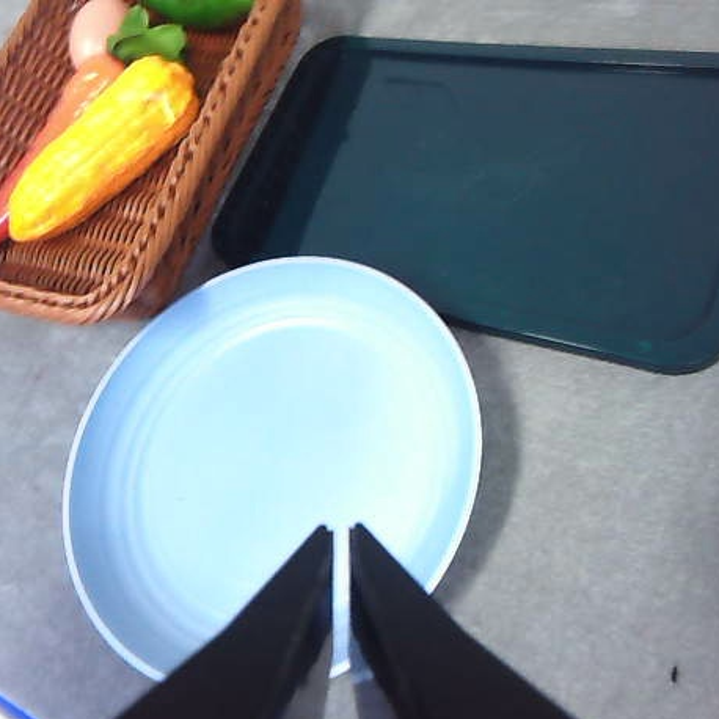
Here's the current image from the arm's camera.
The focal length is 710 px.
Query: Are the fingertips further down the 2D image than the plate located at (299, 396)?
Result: yes
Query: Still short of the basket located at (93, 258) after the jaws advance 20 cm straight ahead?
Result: yes
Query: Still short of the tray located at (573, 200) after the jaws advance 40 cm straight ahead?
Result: no
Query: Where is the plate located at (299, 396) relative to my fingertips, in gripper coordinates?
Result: left by 1.9 cm / down by 6.2 cm / forward by 21.3 cm
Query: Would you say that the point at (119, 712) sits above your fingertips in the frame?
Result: no
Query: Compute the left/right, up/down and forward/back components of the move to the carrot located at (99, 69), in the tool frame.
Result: left by 14.5 cm / up by 8.8 cm / forward by 36.6 cm
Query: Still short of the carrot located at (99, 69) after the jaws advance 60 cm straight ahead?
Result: no
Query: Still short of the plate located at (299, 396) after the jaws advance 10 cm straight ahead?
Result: yes
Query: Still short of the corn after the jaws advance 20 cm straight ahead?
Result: yes
